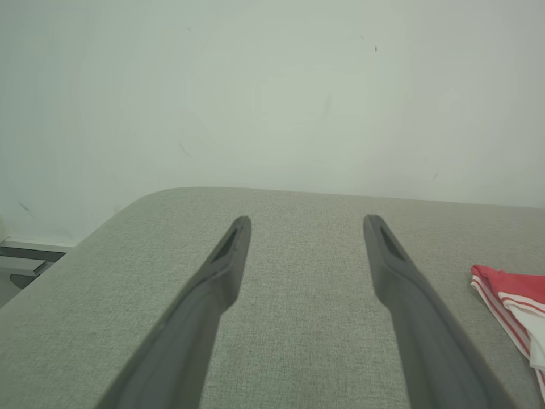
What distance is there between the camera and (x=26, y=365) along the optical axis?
23.1cm

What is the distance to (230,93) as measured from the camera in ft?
1.910

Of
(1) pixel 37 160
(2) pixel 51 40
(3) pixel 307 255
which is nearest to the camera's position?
(3) pixel 307 255

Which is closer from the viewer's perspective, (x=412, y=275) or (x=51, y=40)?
(x=412, y=275)

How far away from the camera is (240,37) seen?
0.533 meters

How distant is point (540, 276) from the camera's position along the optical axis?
0.812 ft

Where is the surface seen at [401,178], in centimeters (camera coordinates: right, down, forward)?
(29.7, -6.0, 61.2)

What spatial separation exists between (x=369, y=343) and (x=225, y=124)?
518 millimetres

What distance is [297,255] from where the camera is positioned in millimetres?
316

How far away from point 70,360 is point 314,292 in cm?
20.7

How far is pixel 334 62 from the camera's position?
52.7 centimetres

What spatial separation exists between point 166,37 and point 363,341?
0.619m

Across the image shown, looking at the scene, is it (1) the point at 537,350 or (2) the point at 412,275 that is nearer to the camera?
(2) the point at 412,275

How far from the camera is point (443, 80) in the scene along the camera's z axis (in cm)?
51.1

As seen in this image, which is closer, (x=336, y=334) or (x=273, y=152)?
(x=336, y=334)

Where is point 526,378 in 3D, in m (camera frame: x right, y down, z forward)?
(0.194, 0.134, 0.188)

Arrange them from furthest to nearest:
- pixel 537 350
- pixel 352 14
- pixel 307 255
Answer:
1. pixel 352 14
2. pixel 307 255
3. pixel 537 350

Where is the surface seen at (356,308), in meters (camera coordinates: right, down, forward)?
(0.077, 0.095, 0.249)

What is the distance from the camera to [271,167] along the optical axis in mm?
641

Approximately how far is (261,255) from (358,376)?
0.156m

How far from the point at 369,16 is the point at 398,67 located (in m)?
0.108

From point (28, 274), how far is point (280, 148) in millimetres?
733

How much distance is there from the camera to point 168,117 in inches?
24.59
